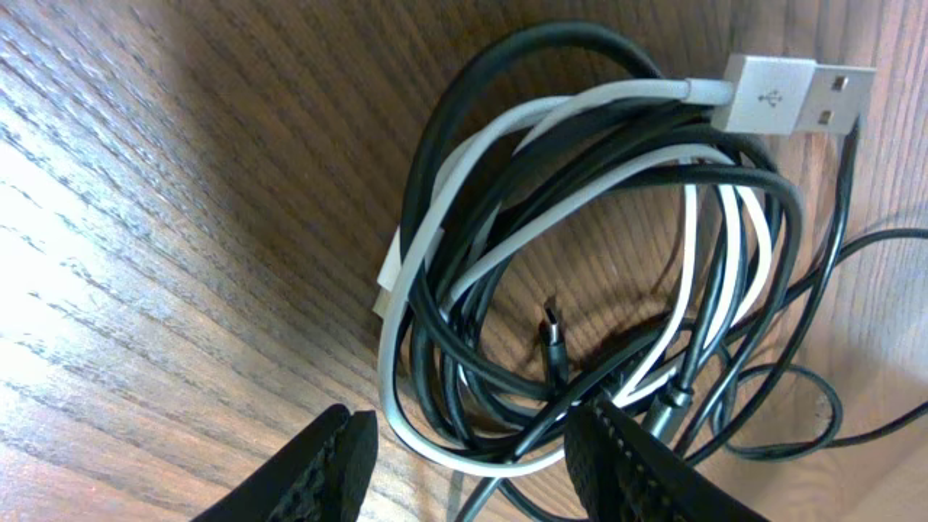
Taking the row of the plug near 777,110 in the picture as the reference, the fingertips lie below it.
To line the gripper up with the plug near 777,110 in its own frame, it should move 6 cm right and 6 cm up.
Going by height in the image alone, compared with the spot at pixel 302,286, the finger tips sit lower.
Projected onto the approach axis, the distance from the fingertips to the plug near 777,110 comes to 3 cm.
